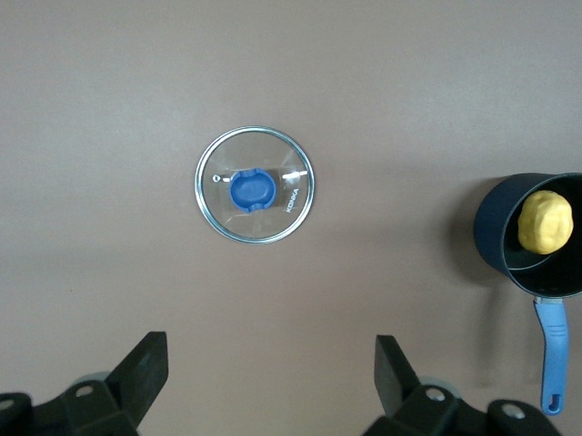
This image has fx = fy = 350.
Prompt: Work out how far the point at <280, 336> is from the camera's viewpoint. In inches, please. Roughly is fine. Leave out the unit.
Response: 23

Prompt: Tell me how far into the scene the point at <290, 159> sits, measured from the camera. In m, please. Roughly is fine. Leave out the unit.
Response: 0.51

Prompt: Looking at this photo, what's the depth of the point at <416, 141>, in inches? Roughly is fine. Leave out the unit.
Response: 20

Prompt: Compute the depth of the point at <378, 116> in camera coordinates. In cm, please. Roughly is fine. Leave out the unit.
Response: 51

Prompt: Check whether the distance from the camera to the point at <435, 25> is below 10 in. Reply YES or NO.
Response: NO

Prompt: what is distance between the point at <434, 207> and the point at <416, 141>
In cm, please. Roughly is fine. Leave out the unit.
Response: 10

